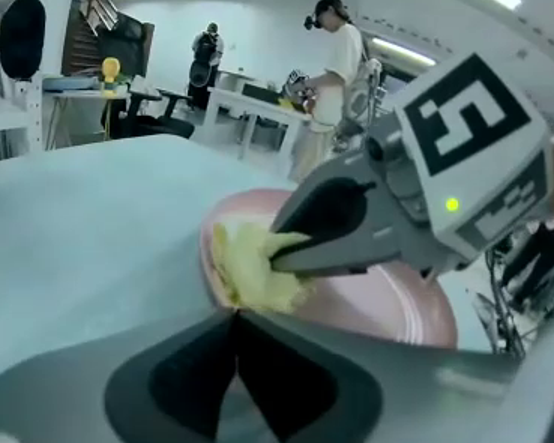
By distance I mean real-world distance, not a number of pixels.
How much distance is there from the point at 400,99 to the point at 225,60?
14.374 ft

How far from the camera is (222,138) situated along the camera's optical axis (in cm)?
292.9

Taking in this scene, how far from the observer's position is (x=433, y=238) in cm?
11.8

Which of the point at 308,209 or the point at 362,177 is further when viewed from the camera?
the point at 308,209

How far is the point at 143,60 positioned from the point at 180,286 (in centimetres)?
183.4

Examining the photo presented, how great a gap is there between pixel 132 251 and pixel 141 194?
0.097 metres

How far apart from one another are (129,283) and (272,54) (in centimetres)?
419.9

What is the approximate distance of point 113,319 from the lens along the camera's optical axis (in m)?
0.118

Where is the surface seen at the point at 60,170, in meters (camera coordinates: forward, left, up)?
(0.200, 0.268, 0.059)

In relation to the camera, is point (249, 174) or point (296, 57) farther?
point (296, 57)

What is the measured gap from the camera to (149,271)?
160 millimetres

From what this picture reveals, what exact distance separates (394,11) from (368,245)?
469.2 cm

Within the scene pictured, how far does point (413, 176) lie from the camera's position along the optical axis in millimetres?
126

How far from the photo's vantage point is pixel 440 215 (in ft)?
0.310

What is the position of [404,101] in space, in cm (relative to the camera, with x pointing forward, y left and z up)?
(12.2, -8.0, 7.0)

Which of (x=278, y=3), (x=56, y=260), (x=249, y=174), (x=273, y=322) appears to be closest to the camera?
(x=273, y=322)

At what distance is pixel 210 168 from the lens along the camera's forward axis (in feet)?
1.208

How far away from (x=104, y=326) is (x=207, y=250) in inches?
3.40

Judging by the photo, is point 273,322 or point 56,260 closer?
point 273,322

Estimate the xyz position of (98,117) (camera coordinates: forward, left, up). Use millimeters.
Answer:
(1099, 1155, 675)

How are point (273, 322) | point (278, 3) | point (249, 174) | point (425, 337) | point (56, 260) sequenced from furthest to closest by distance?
point (278, 3), point (249, 174), point (425, 337), point (56, 260), point (273, 322)

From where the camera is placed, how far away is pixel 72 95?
0.533 metres

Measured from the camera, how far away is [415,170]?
0.415ft
